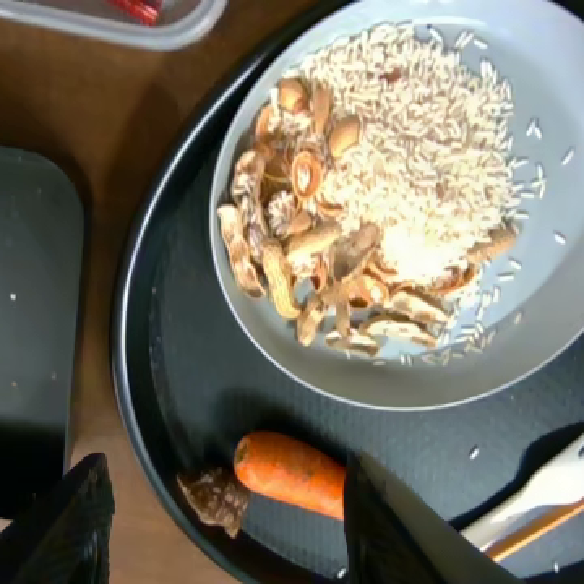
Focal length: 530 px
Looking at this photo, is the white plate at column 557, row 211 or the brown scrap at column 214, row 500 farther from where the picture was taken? The brown scrap.
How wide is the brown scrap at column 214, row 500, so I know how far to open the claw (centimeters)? 3.0 cm.
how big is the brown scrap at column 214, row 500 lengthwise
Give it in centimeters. 4.4 cm.
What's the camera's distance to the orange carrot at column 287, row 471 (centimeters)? 27.4 cm.
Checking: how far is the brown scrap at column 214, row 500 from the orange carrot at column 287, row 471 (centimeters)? 4.4 cm.
